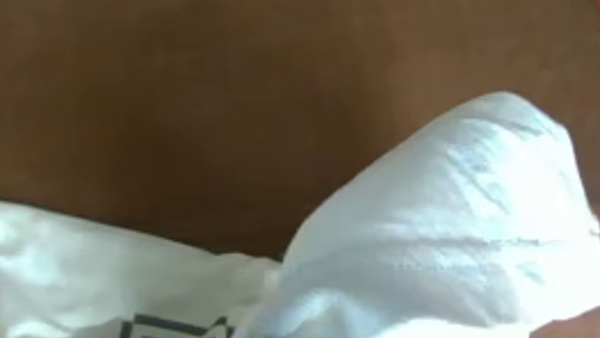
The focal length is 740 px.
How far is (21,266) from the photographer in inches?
18.69

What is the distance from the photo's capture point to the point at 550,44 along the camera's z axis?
18.00 inches

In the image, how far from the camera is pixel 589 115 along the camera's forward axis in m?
0.45

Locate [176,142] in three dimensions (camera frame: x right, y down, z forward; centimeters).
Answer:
(-8.1, -1.8, 48.1)

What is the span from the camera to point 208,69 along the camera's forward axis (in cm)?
48.4

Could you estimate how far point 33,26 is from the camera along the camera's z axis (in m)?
0.50

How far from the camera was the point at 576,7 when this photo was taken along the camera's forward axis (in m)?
0.46

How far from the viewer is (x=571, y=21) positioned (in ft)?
1.50

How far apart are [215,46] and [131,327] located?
0.612 feet

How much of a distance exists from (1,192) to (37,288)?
0.07m

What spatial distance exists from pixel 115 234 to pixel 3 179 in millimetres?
92

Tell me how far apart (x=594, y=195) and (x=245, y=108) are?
8.54 inches

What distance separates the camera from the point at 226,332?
455mm

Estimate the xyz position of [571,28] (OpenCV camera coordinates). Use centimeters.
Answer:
(16.5, -8.6, 45.7)

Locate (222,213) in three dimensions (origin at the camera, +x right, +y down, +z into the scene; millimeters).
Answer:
(-50, 28, 472)

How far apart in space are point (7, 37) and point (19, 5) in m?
0.02

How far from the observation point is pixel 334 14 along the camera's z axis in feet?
1.56
